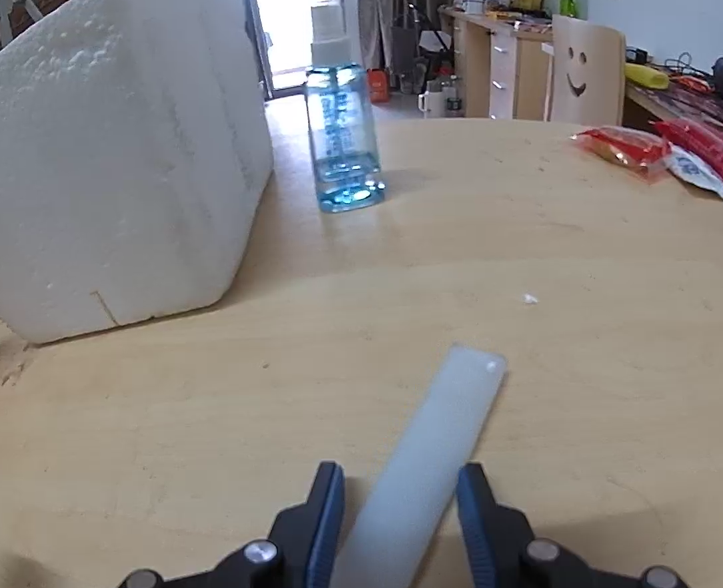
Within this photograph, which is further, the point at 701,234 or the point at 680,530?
the point at 701,234

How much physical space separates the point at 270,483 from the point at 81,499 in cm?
9.1

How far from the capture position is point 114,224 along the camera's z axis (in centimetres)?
15.6

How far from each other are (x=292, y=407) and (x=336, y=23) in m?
0.191

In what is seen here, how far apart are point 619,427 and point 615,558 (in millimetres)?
50

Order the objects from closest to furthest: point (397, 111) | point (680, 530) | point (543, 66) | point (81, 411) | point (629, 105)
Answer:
1. point (680, 530)
2. point (81, 411)
3. point (629, 105)
4. point (543, 66)
5. point (397, 111)

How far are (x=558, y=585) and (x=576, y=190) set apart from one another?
25.7cm

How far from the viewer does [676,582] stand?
4.6 cm

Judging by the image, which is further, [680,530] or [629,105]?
[629,105]

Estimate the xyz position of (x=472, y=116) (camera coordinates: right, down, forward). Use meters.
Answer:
(0.620, -1.076, 2.207)

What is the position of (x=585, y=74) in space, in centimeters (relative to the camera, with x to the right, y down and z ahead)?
(43.7, -48.2, 66.9)

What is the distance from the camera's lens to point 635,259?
192mm

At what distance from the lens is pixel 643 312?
6.44 inches

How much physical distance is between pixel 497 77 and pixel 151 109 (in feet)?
5.589

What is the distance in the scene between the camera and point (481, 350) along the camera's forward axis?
0.158 m

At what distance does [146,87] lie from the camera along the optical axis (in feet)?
0.403

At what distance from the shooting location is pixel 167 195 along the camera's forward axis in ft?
0.500

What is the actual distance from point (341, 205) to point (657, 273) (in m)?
0.187

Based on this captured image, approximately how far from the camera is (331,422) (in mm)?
143

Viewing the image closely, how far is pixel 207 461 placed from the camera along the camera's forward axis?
0.447ft

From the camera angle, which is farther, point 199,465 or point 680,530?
point 199,465

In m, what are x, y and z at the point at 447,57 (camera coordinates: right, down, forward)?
(0.522, -1.630, 2.402)

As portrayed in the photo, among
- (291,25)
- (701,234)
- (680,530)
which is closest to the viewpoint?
(680,530)
